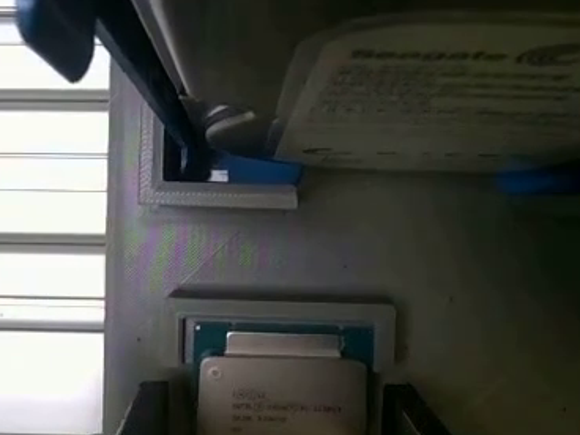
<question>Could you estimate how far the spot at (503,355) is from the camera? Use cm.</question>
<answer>17.1 centimeters.</answer>
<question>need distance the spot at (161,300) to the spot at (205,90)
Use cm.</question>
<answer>10.5 centimeters.</answer>
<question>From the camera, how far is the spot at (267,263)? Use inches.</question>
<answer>6.5 inches.</answer>
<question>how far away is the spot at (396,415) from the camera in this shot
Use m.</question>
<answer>0.136 meters.</answer>
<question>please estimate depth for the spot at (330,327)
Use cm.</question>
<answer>15.7 centimeters.</answer>
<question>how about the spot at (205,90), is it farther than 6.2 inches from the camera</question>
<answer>No.</answer>
